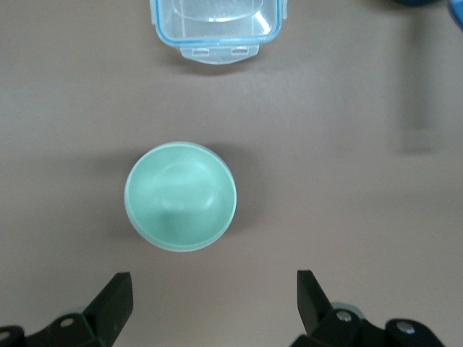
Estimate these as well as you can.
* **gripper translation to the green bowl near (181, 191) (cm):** left 5.6, up 1.3, forward 21.0
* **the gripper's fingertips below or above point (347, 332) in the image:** above
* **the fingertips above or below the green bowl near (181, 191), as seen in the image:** below
